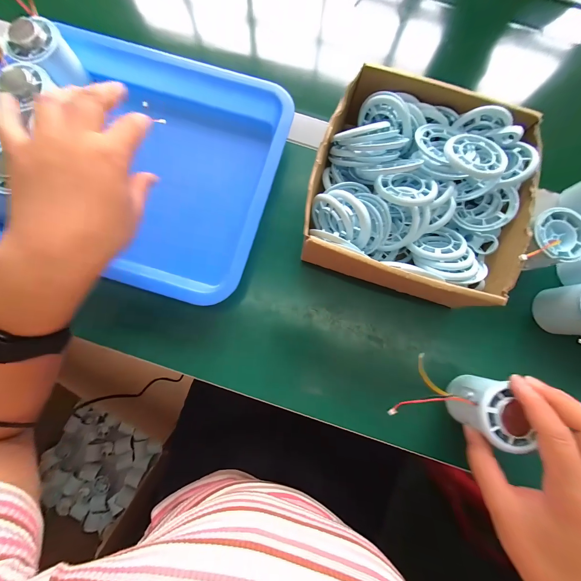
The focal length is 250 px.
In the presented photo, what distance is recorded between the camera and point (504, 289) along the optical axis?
0.750ft

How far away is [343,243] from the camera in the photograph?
231 mm

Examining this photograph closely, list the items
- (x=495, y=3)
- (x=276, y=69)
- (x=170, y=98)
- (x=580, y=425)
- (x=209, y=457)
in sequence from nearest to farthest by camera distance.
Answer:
(x=580, y=425)
(x=170, y=98)
(x=209, y=457)
(x=495, y=3)
(x=276, y=69)

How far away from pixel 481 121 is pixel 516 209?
0.10 m

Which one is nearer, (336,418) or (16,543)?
(16,543)

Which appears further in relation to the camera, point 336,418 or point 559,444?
point 336,418

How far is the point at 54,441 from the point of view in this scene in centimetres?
84.7

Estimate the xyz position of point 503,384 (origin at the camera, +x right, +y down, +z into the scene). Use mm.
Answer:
(189, 83, 225)

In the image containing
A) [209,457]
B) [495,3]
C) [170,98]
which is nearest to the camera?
[170,98]

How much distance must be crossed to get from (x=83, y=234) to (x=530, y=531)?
37.9cm

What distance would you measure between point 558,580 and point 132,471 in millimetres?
1072

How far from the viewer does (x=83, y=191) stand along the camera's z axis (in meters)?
0.17

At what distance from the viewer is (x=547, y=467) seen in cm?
18.6

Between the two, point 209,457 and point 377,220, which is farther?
point 209,457

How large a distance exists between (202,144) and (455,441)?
0.44 meters

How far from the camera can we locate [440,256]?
9.67 inches

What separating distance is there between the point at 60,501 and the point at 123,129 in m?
1.19

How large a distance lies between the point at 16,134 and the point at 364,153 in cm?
27.4

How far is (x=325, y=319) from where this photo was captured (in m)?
0.29

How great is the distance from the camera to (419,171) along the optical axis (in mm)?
251

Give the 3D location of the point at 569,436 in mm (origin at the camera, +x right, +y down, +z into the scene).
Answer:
(203, 106, 185)

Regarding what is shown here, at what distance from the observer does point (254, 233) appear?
0.27m

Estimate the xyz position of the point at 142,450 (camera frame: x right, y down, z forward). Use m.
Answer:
(-0.507, 0.548, 0.872)
